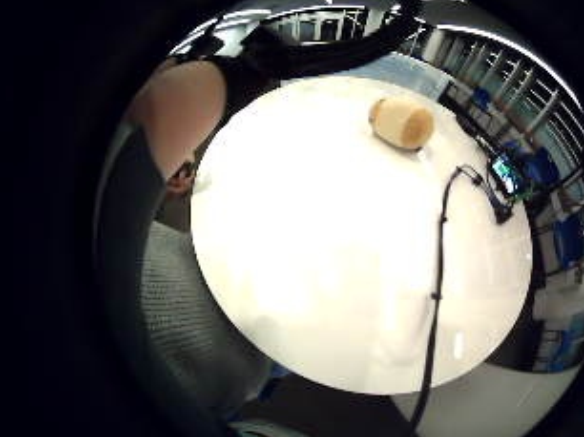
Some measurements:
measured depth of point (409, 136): 19.2 cm.
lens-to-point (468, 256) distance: 12.5 cm.
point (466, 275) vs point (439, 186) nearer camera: Point (466, 275).
